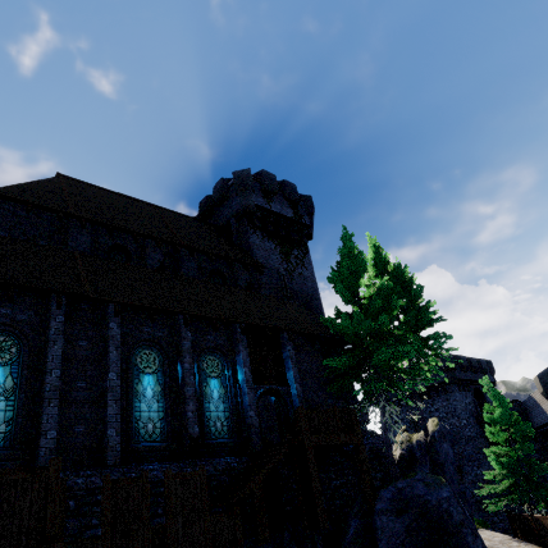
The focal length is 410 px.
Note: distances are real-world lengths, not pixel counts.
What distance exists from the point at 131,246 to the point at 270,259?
33.8 ft

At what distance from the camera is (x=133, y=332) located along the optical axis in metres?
16.0

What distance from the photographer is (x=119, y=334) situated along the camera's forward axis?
15095 mm

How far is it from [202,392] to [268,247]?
47.7 feet

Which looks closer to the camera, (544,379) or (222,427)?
(222,427)

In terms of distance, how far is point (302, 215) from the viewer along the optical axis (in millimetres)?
33285

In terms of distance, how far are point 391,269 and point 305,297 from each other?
6.17 meters

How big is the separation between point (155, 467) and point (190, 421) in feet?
6.94

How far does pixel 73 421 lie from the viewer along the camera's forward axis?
42.7ft

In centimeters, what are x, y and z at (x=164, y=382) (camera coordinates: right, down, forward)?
(-434, 428, 1588)

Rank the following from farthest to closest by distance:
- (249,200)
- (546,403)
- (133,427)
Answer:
(546,403) > (249,200) > (133,427)

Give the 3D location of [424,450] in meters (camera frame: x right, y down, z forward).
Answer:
(7.72, 9.06, 20.86)

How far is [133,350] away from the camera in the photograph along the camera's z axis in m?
15.6

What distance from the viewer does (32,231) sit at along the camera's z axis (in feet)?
60.8

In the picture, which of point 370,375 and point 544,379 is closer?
point 370,375

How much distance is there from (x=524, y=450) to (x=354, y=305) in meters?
16.9

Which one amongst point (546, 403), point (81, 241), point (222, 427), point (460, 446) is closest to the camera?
point (222, 427)

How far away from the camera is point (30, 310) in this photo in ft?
45.5

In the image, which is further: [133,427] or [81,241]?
[81,241]

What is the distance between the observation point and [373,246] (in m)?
28.4

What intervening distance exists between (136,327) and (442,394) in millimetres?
39424

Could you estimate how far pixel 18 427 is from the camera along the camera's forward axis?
12.0 m

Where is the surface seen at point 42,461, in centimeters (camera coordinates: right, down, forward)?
(-681, 551, 1158)
